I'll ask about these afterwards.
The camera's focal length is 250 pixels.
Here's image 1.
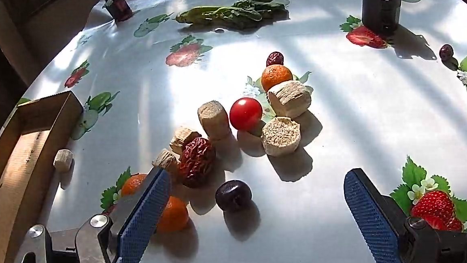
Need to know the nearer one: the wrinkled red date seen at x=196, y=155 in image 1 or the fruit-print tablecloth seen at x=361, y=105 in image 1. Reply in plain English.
Pretty sure it's the wrinkled red date.
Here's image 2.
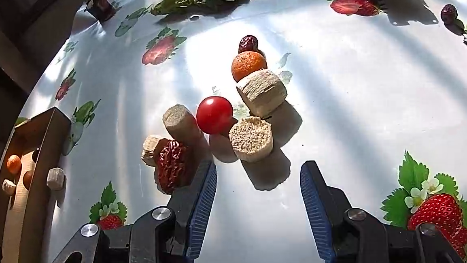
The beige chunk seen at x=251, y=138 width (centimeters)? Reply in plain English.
Maybe 3.0 cm.
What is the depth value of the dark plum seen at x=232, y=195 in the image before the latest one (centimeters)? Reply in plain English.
17.2 cm.
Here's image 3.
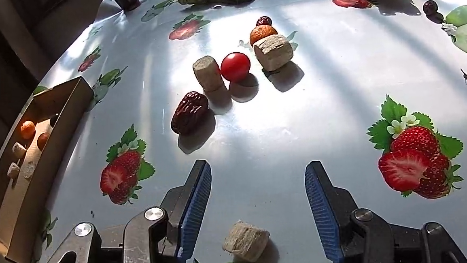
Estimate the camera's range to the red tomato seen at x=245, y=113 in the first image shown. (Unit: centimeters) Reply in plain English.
It's roughly 22.3 cm from the lens.
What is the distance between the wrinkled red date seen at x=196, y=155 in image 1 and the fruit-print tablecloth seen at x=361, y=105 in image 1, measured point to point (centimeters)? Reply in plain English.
About 16.3 cm, straight-line.
